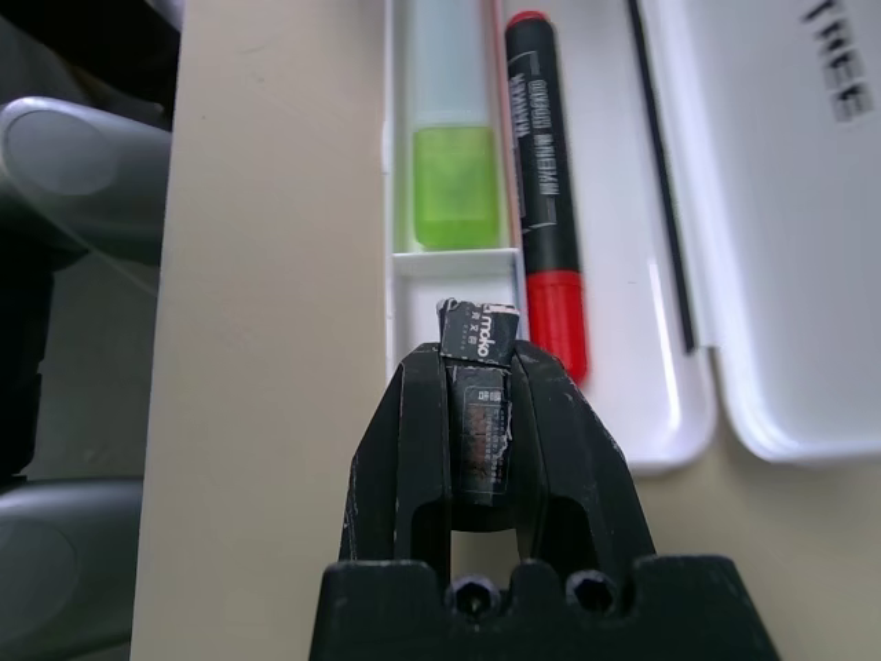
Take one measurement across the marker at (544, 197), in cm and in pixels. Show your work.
Physical span ≈ 1.5 cm
Edge pixels: (519, 199), (571, 195)
Span in the image = √((571 − 519)² + (199 − 195)²) = 52 px
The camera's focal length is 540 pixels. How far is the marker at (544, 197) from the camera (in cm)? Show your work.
Distance from the camera = focal length × physical span / span in the image = 540 × 1.5 / 52 = 15.6 cm
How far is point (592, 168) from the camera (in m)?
0.173
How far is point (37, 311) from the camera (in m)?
0.327
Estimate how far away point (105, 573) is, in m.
0.291
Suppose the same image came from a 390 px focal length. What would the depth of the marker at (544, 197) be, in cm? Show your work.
Distance from the camera = focal length × physical span / span in the image = 390 × 1.5 / 52 = 11.2 cm
